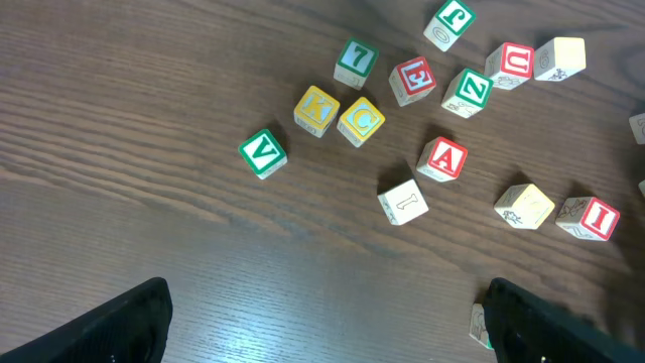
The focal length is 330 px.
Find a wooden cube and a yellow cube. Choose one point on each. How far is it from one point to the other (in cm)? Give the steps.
Wooden cube: at (525, 207), depth ≈ 28.5 cm
Yellow cube: at (361, 120), depth ≈ 28.3 cm
Offset across the image ≈ 16.3 cm
Depth offset = 28.5 - 28.3 = 0.2 cm
Total distance = √(offset across the image² + depth offset²) = √(16.3² + 0.2²) = 16.3 cm
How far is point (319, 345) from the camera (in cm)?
29.0
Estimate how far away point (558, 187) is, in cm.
32.1
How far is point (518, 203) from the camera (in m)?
0.28
